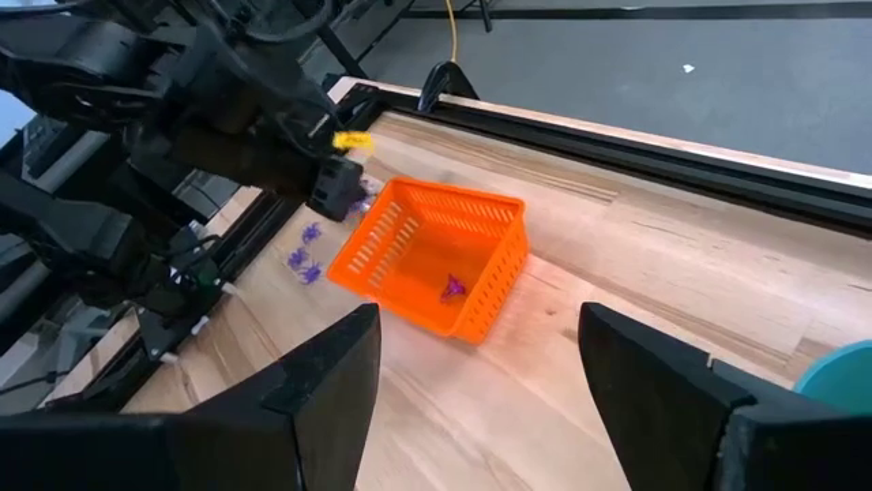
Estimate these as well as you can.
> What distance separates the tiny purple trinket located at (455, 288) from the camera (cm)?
Close to 37.5 centimetres.
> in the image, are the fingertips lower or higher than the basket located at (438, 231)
In the image, the fingertips appear lower than the basket located at (438, 231).
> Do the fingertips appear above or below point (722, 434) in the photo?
The fingertips appear above point (722, 434) in the photo.
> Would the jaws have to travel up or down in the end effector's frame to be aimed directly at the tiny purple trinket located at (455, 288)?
Go down.
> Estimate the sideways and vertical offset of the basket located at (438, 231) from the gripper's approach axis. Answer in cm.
It's 1.7 centimetres left and 8.0 centimetres down.
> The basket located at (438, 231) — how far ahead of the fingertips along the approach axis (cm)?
Around 30.4 centimetres to go.
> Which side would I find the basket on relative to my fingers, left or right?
The answer is left.
